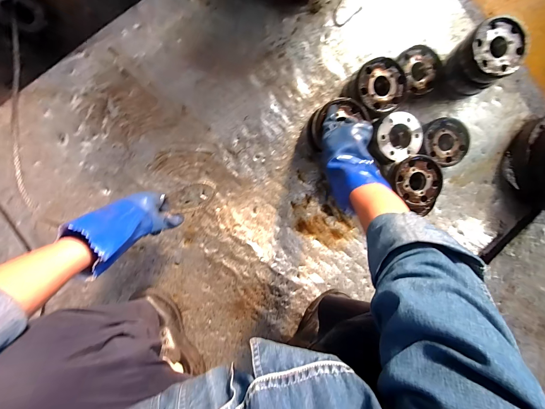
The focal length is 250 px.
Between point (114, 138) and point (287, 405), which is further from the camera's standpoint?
point (114, 138)

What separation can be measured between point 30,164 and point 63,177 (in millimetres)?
60

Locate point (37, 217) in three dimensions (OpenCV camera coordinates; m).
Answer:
(-0.512, 0.029, 0.543)

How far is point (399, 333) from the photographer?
21.3 cm

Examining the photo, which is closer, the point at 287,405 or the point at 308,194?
the point at 287,405

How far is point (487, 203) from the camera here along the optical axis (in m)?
0.647

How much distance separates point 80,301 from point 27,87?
1.507 ft

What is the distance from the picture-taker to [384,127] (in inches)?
23.40

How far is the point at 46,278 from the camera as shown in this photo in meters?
0.279

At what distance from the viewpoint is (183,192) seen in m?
0.572

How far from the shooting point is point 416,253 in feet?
0.880

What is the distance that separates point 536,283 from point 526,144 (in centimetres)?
36.8

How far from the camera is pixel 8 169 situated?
0.515 metres

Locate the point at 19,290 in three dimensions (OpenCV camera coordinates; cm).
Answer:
(-25.9, 8.8, 25.5)

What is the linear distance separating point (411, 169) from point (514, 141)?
0.307 metres

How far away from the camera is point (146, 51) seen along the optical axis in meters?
0.536

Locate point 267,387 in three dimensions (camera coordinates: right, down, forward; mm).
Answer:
(-4, 160, 218)

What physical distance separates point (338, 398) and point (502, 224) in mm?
697

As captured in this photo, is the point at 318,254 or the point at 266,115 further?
the point at 318,254

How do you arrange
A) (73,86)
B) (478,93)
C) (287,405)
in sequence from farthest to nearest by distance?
1. (478,93)
2. (73,86)
3. (287,405)

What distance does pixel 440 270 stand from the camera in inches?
9.99

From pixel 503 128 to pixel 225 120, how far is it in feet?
2.296

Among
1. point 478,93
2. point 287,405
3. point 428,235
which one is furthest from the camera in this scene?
point 478,93
